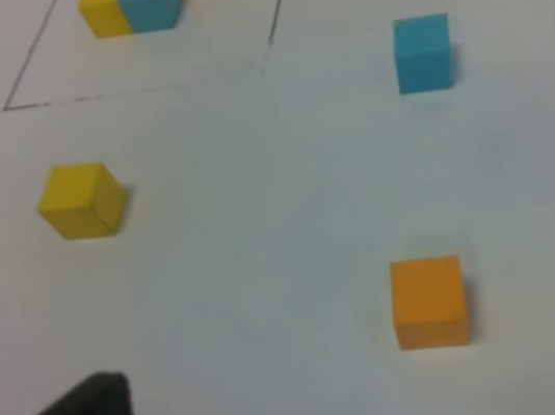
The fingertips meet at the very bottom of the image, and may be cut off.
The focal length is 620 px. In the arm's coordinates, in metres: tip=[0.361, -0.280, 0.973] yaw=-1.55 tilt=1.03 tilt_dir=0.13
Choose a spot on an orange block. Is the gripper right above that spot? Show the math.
Orange block: pixel (430, 317)
Where the gripper would land: below the image
Gap right in the image ~ 0.016 m
Gap up in the image ~ 0.119 m
Image right, in the arm's axes = (cos(yaw), sin(yaw)) = (cos(-1.55), sin(-1.55)) = (0.021, -1.000)
Image up, in the arm's axes = (-sin(yaw), cos(yaw)) = (1.000, 0.021)
Move = gap right * image right + gap up * image up = 0.016 * (0.021, -1.000) + 0.119 * (1.000, 0.021) = (0.119, -0.014) m
New position = tip + move = (0.361, -0.280) + (0.119, -0.014) = (0.480, -0.294) m
Length of the move = sqrt(0.119**2 + (-0.014)**2) = 0.120 m
Lined up (within 0.02 m)? 0.120 >= 0.02, so no
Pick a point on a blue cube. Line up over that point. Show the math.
Blue cube: pixel (423, 54)
Where the gripper would land: below the image
Gap right in the image ~ 0.032 m
Gap up in the image ~ 0.326 m
Image right, in the arm's axes = (cos(yaw), sin(yaw)) = (cos(-1.55), sin(-1.55)) = (0.021, -1.000)
Image up, in the arm's axes = (-sin(yaw), cos(yaw)) = (1.000, 0.021)
Move = gap right * image right + gap up * image up = 0.032 * (0.021, -1.000) + 0.326 * (1.000, 0.021) = (0.327, -0.025) m
New position = tip + move = (0.361, -0.280) + (0.327, -0.025) = (0.688, -0.305) m
Length of the move = sqrt(0.327**2 + (-0.025)**2) = 0.328 m
Lined up to begin with (within 0.02 m)? 0.328 >= 0.02, so no
